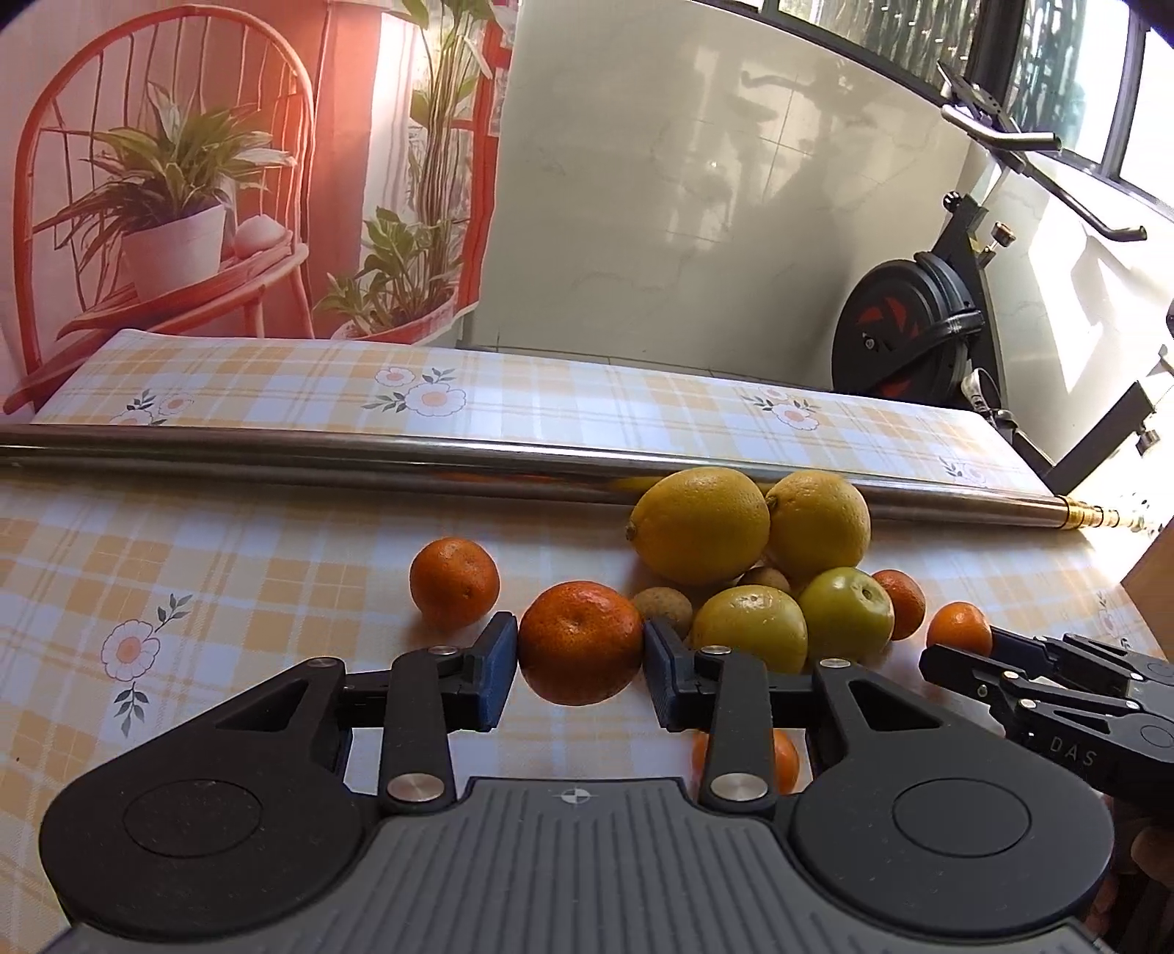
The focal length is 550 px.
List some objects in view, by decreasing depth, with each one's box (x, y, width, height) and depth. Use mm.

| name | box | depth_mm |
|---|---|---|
| black exercise bike | [832, 61, 326, 434] | 1004 |
| shiny metal pole | [0, 424, 1142, 105] | 262 |
| yellow lemon | [765, 471, 106, 116] | 237 |
| yellow lemon | [627, 467, 143, 119] | 227 |
| green apple | [798, 567, 96, 95] | 208 |
| yellow lemon | [690, 585, 118, 89] | 192 |

